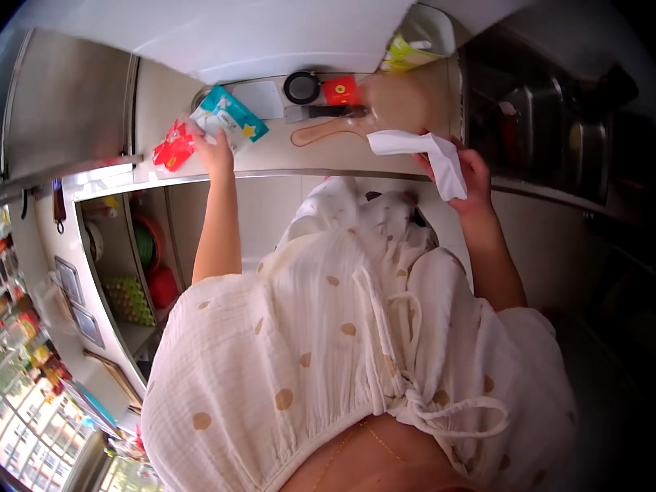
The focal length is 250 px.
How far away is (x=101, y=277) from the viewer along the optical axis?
33.75 inches

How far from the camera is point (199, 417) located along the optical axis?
0.127 meters

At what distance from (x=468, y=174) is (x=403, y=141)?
0.099m

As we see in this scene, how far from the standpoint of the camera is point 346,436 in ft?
0.412

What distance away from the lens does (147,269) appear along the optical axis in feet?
3.447

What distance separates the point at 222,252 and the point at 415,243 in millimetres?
310

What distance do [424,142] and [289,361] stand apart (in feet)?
0.911

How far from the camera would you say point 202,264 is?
344 mm

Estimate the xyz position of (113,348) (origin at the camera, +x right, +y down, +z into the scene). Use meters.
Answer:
(-0.877, 0.417, 0.683)

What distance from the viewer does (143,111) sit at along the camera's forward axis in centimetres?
41.7

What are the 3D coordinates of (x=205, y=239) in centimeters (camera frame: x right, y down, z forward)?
(-18.9, -1.0, 35.6)

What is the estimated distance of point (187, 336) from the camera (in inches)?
7.42

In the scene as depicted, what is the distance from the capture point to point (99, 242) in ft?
2.615

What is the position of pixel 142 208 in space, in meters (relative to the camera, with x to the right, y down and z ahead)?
(-0.931, -0.200, 1.007)

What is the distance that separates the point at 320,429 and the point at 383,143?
317 mm

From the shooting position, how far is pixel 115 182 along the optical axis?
0.762 metres

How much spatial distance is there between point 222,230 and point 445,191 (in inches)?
12.77
